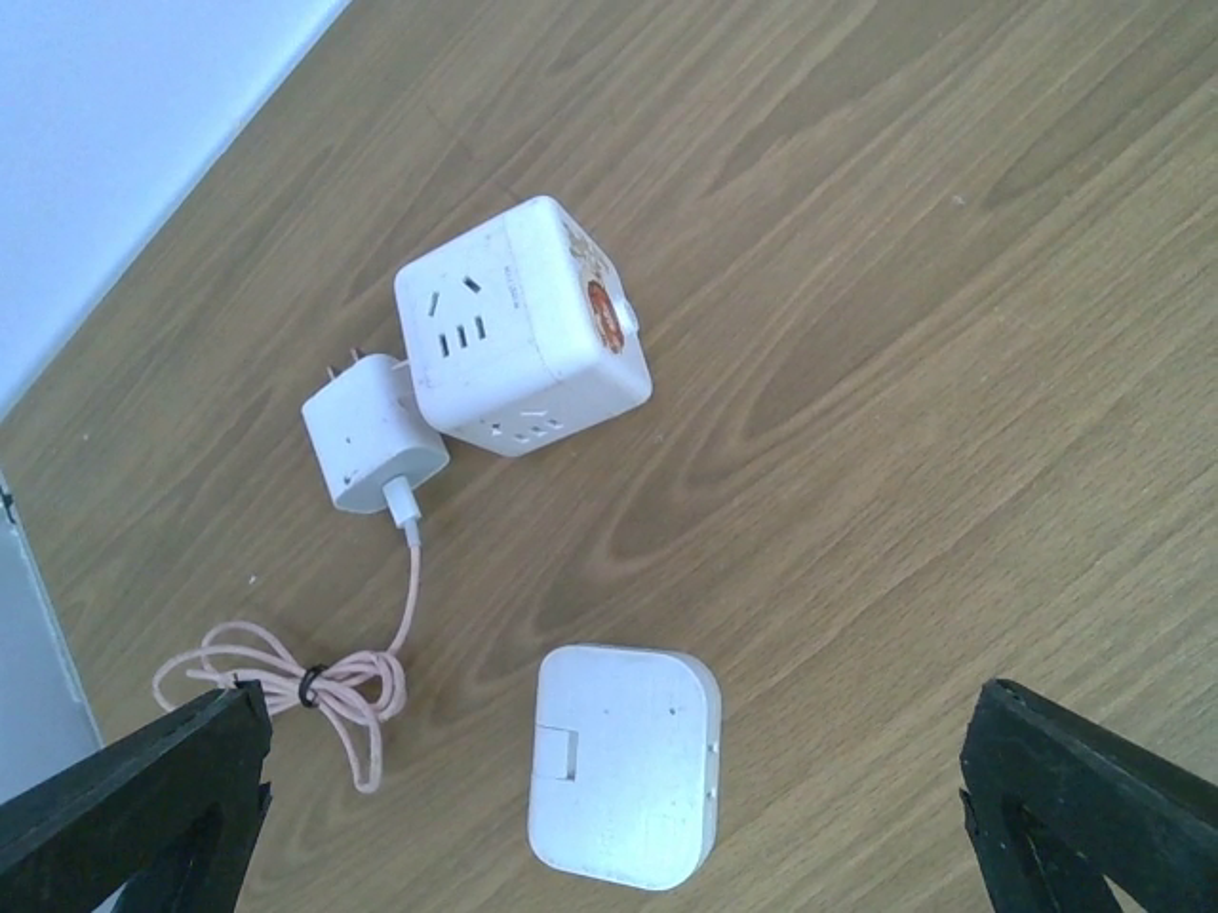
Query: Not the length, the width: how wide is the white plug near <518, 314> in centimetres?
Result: Approx. 7.3cm.
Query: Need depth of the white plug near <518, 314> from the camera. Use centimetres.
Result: Approx. 20.9cm.
